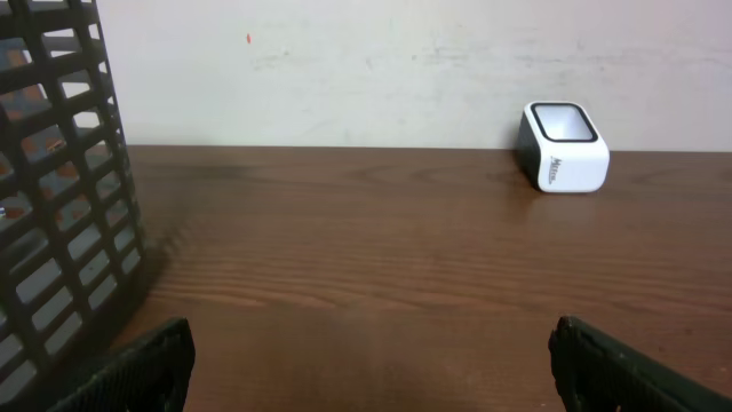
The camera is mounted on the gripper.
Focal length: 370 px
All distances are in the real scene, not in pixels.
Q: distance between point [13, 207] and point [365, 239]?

28.1 cm.

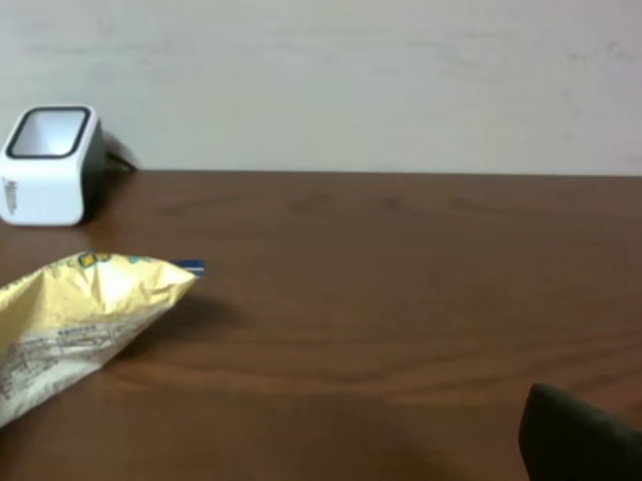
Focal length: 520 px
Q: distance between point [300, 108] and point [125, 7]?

21.1 cm.

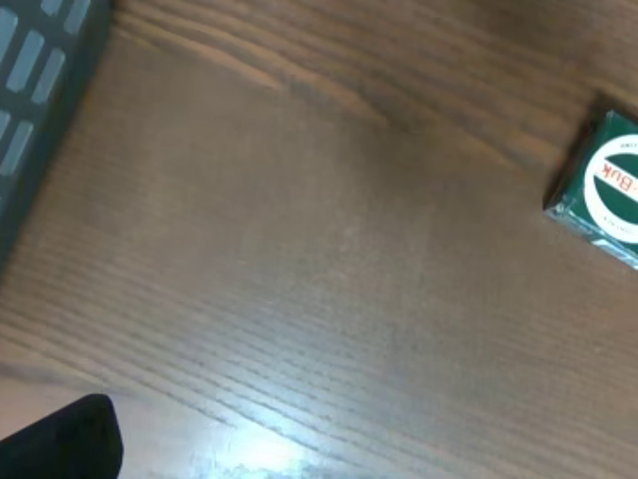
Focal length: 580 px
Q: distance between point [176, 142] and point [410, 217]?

13.4 cm.

